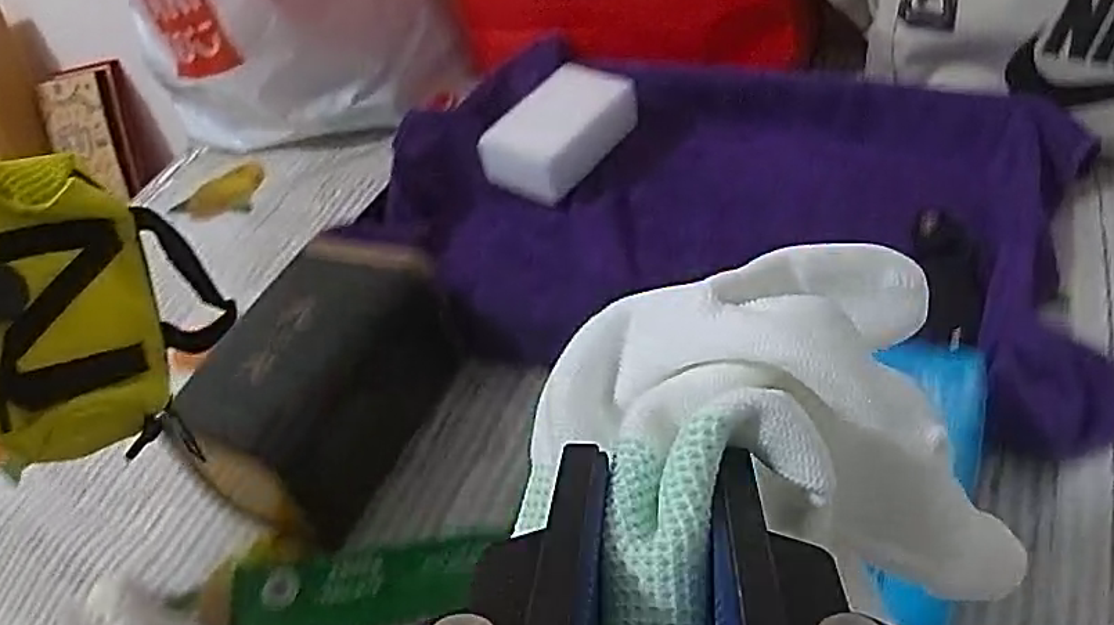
Which would hide a smaller part of the camera image when carried close to the lens, the white block @ (565, 127) or the white plastic bag @ (280, 14)?
A) the white block B) the white plastic bag
A

On a crowded shelf, which would be harder to squeeze into a gap, the white block @ (565, 127) or the white plastic bag @ (280, 14)?
A) the white plastic bag B) the white block
A

If the camera rolled a half turn around its lens axis, which side of the image would the white plastic bag @ (280, 14) be on, left or right?
A) right B) left
A

